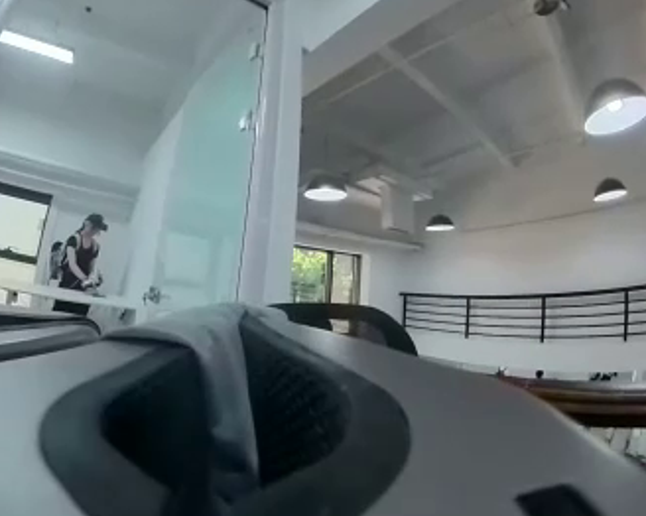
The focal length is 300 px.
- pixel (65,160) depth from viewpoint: 2.354 meters
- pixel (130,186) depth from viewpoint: 2.923 meters
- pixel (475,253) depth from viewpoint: 5.815 meters
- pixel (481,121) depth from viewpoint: 3.931 meters
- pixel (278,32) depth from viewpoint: 0.945 meters
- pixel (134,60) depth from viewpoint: 2.186 meters
